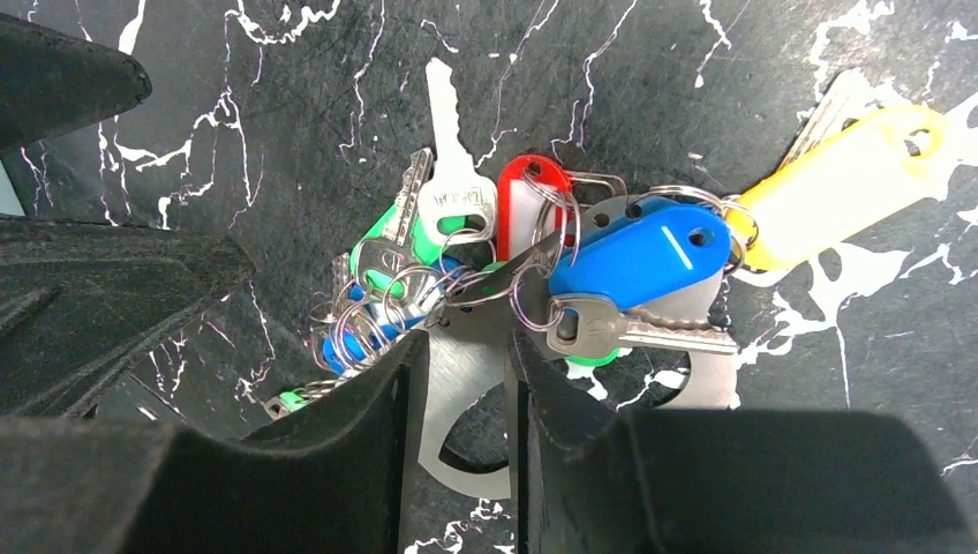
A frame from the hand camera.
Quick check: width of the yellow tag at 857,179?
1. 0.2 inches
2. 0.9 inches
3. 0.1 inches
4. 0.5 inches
2

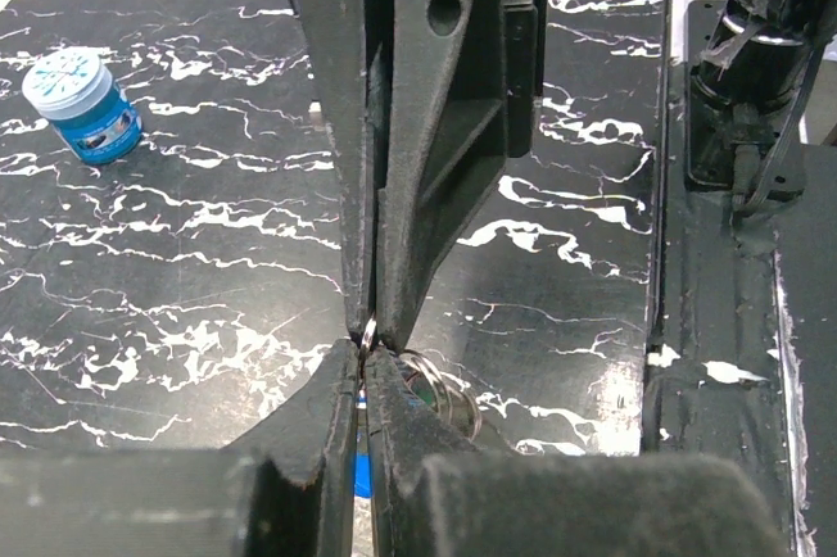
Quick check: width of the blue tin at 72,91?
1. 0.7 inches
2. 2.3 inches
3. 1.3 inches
2

